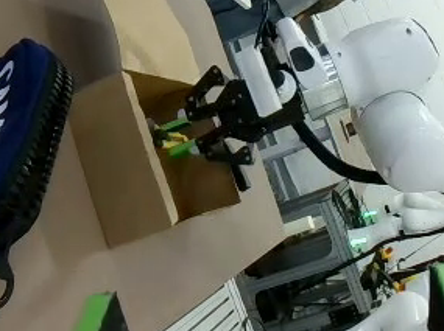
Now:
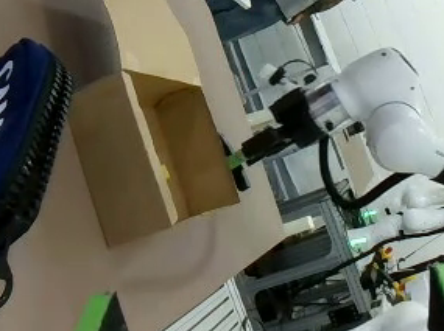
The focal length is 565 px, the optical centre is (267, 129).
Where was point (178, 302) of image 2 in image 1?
[178, 302]
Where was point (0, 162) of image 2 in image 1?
[1, 162]
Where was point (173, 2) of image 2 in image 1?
[173, 1]
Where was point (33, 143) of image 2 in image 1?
[34, 144]
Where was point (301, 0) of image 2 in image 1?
[302, 1]
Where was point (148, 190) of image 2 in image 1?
[149, 190]
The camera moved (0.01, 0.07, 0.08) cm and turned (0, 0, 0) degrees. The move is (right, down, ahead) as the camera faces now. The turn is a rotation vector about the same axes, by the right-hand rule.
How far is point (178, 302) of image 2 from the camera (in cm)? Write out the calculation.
Same point in image 1: (178, 302)
Lens distortion: too large to triangulate
Estimated depth ≈ 70.9 cm
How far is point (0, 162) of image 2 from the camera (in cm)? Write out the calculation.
Same point in image 1: (1, 162)
Lens distortion: too large to triangulate
Estimated depth ≈ 36.9 cm
